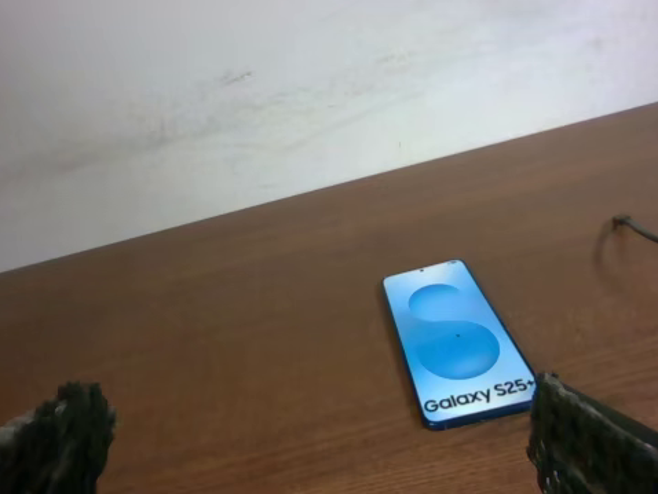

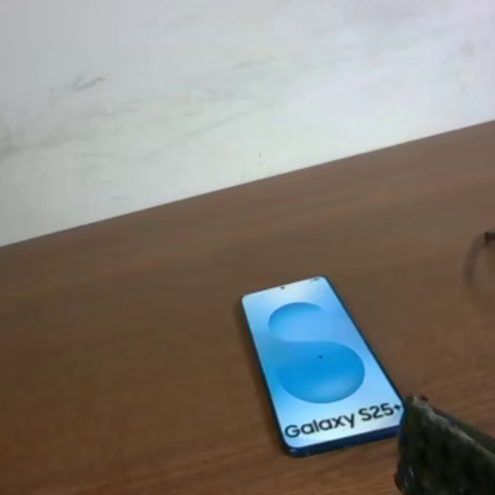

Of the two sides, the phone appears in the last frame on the right.
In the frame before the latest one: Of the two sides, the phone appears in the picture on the right.
